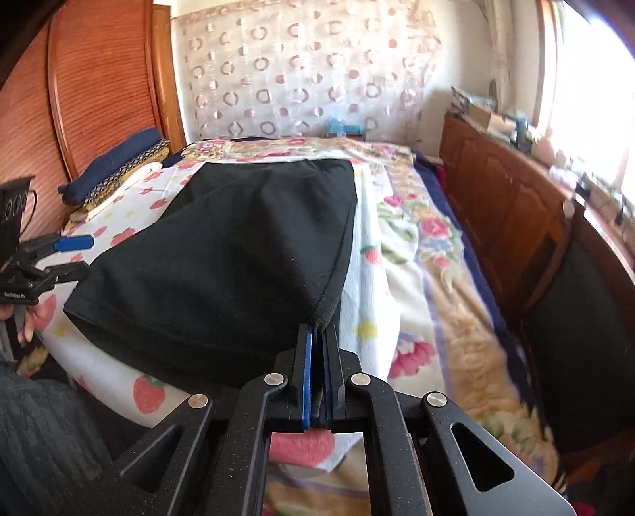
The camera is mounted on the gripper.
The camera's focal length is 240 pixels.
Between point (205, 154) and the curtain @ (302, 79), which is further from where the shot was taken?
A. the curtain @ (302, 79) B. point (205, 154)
A

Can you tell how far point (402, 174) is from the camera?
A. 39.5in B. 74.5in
A

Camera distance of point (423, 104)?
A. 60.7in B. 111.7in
A

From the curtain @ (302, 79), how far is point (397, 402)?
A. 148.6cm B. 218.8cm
B

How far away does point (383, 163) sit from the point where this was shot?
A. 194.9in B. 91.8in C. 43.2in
C

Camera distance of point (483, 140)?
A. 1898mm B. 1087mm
B

